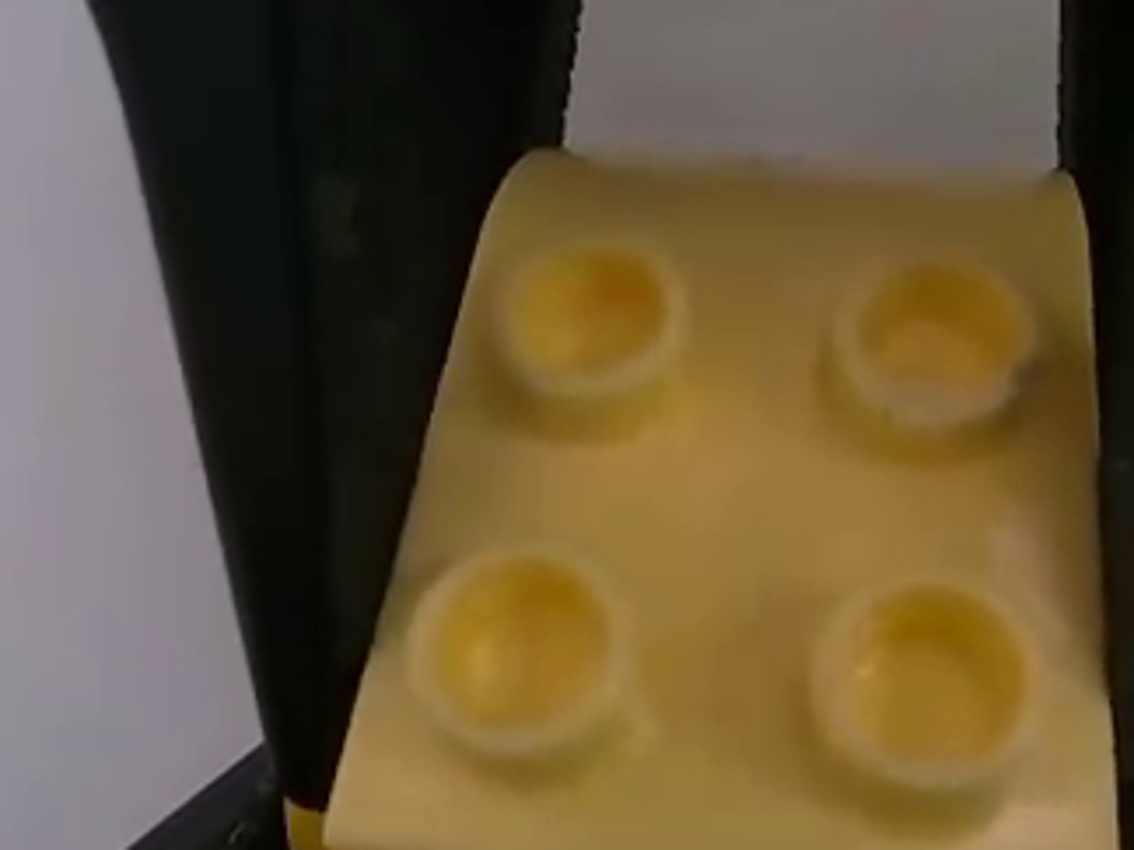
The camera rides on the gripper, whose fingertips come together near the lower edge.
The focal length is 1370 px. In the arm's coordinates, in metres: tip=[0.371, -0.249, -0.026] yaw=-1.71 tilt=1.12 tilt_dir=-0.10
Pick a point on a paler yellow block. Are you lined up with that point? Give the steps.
Paler yellow block: at (736, 683)
Where the gripper would land if it went straight down: (747, 816)
Error right in the image: about 0.002 m
Error up in the image: about -0.007 m (as if seen from straight overhead; perspective puts the point's pixel above the landing spot)
Image right, in the arm's axes = (cos(yaw), sin(yaw)) = (cos(-1.71), sin(-1.71)) = (-0.139, -0.990)
Image up, in the arm's axes = (-sin(yaw), cos(yaw)) = (0.990, -0.139)
Move = error right * image right + error up * image up = 0.002 * (-0.139, -0.990) + (-0.007) * (0.990, -0.139) = (-0.007, -0.001) m
New position = tip + move = (0.371, -0.249) + (-0.007, -0.001) = (0.364, -0.250) m
Distance to move = sqrt((-0.007)^2 + (-0.001)^2) = 0.007 m
Lined up (within 0.02 m)? 0.007 < 0.02, so yes
